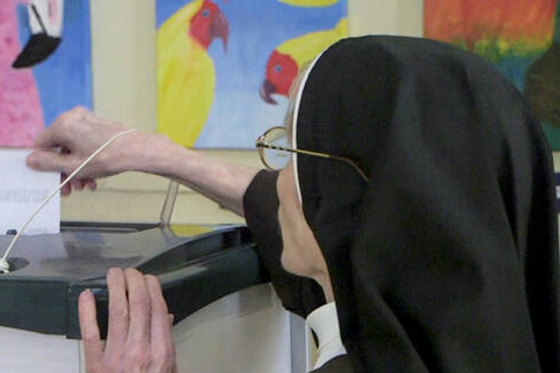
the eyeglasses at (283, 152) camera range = 1.617 m
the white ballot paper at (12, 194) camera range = 1.678 m
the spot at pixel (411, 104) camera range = 1.362 m
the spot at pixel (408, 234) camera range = 1.351 m
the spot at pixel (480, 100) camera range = 1.383 m
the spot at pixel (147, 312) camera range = 1.458 m
